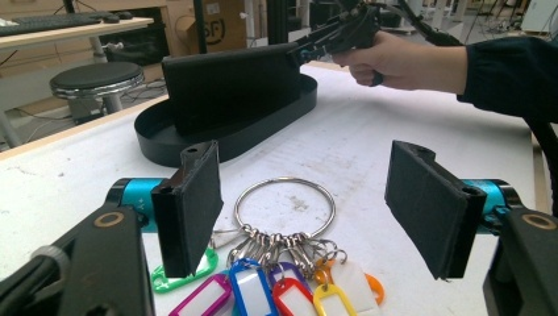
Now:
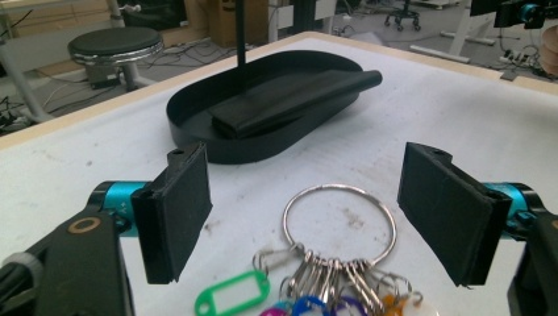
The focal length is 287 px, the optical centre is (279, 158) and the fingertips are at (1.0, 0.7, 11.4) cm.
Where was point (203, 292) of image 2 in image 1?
[157, 269]
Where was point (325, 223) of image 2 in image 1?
[273, 208]
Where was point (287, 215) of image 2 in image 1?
[240, 205]
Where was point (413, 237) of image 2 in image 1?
[351, 215]
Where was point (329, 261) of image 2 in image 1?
[271, 236]
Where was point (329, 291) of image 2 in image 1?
[265, 255]
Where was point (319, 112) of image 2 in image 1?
[277, 120]
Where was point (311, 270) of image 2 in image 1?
[254, 243]
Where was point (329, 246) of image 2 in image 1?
[275, 227]
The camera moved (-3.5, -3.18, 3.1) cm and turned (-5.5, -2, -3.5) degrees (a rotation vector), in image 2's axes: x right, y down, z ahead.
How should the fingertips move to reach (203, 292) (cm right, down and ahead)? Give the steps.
Match in image 1: (157, 269)
Lens distortion: small
Corrected for the turn = (157, 269) rotated by (5.5, 2, 3.5) degrees = (167, 230)
Shift in y = 230 − 292 = -62 px
Pixels from centre = 230 − 158 = 72 px
Depth = (focal length × move down − pixels from centre × move ahead) / shift = (287 × (-3.18) − 72 × 3.1) / (-62) = (-912.66 − 223.2) / (-62) = -1135.86 / (-62) = 18.3 cm
Right of the camera = (x − centre x) × depth / focal length = (203 − 279) × 18.3 / 287 = -4.8 cm
Down from the camera = (y − centre y) × depth / focal length = (292 − 158) × 18.3 / 287 = 8.5 cm
Offset = (right, down, depth) − fingertips = (-4.8, 8.5, 18.3) − (1.0, 0.7, 11.4) = (-5.8, 7.8, 6.9) cm
Between the fingers? no
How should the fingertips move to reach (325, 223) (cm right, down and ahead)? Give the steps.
Match in image 1: (273, 208)
Lens distortion: small
Corrected for the turn = (273, 208) rotated by (5.5, 2, 3.5) degrees = (281, 180)
Shift in x = 281 − 325 = -44 px
Pixels from centre = 281 − 279 = 2 px
Depth = (focal length × move right − pixels from centre × move ahead) / shift = (287 × (-3.5) − 2 × 3.1) / (-44) = (-1004.5 − 6.2) / (-44) = -1010.7 / (-44) = 23.0 cm
Right of the camera = (x − centre x) × depth / focal length = (325 − 279) × 23.0 / 287 = 3.7 cm
Down from the camera = (y − centre y) × depth / focal length = (223 − 158) × 23.0 / 287 = 5.2 cm
Offset = (right, down, depth) − fingertips = (3.7, 5.2, 23.0) − (1.0, 0.7, 11.4) = (2.7, 4.5, 11.6) cm
Between the fingers? no
